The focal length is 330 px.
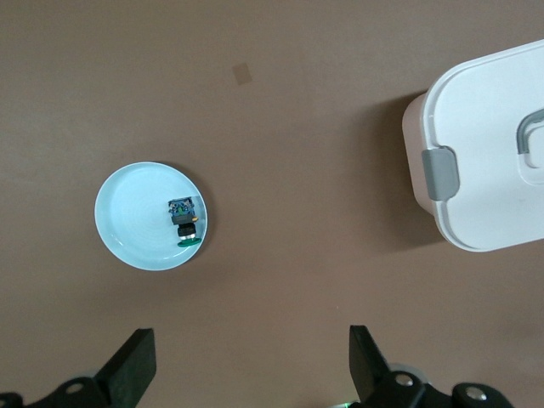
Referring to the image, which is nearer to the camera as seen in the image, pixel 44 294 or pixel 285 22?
pixel 285 22

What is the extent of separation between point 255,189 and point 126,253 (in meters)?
0.25

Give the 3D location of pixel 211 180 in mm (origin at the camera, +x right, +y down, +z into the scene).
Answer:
(-106, -45, 548)

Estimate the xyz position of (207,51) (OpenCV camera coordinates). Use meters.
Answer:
(-0.103, -0.241, 0.506)

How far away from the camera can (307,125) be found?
53.2cm

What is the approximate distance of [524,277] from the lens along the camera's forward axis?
59.5 cm

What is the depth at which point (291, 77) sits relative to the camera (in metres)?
0.52

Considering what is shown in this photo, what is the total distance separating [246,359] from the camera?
2.032ft

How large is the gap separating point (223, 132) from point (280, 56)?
14.7 centimetres

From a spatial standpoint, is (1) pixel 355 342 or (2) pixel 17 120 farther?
(2) pixel 17 120

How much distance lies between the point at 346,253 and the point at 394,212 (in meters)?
0.11

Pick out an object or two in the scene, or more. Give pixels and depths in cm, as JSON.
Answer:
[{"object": "white box", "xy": [489, 144], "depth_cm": 39.1}, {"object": "blue plate", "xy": [127, 229], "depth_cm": 56.0}]

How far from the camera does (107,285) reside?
0.58m

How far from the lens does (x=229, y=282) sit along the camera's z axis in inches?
23.07

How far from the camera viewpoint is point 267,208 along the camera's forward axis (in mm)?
560

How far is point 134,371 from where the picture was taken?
0.420ft

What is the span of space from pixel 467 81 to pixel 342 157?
21.0cm

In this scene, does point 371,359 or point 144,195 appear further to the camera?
point 144,195
